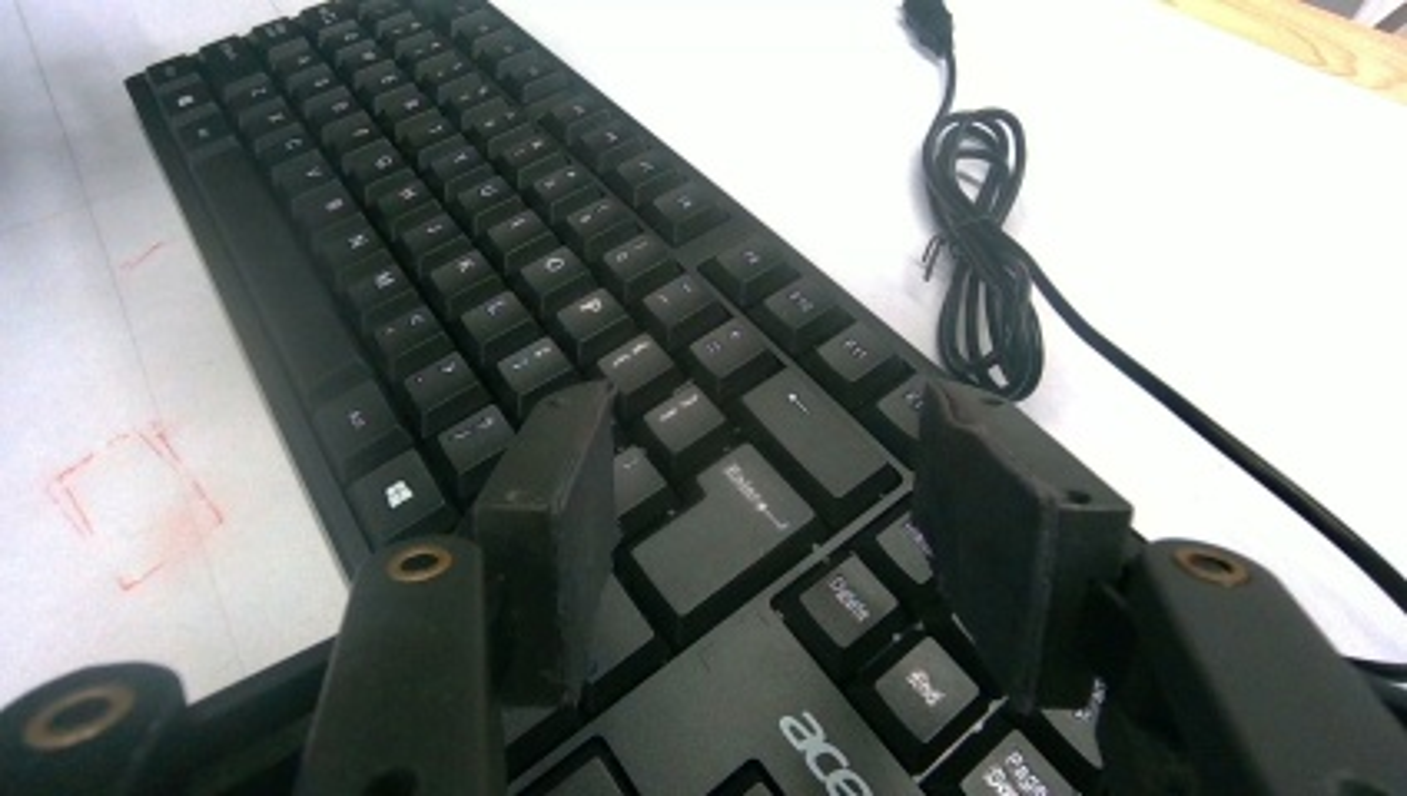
Prompt: Work out how long the key at (804, 426) is. (in cm) Reply in plain English.
Response: Roughly 3.4 cm at its longest.

Prompt: Estimate the real-world distance between the key at (804, 426) and the keyboard at (476, 253). (in cm) Reply in plain English.
Response: The distance is about 9.8 cm.

Prompt: How far from the camera would you say the keyboard at (476, 253) is? (in cm) Reply in plain English.
Response: Maybe 18.8 cm.

